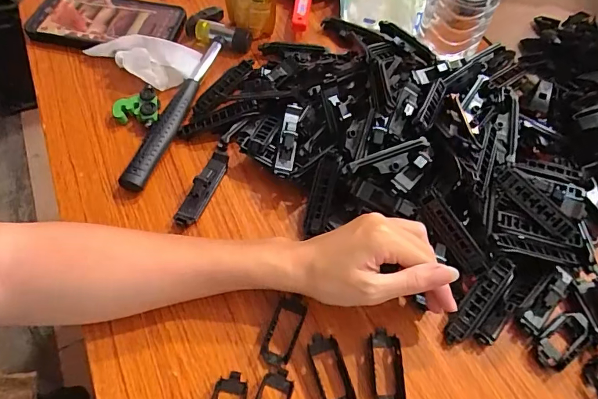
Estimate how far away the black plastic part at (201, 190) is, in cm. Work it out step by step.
Edge pixels: (226, 147), (180, 228)
Actual size ~ 8.2 cm
Size in the image = sqrt((226 - 180)**2 + (228 - 147)**2) = 93 px
Focal length ~ 410 px
Distance = focal length * actual size / size in the image = 410 * 8.2 / 93 = 36.2 cm
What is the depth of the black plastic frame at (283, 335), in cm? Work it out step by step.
Edge pixels: (296, 296), (269, 366)
Actual size ~ 5.6 cm
Size in the image = sqrt((296 - 269)**2 + (366 - 296)**2) = 75 px
Distance = focal length * actual size / size in the image = 410 * 5.6 / 75 = 30.6 cm
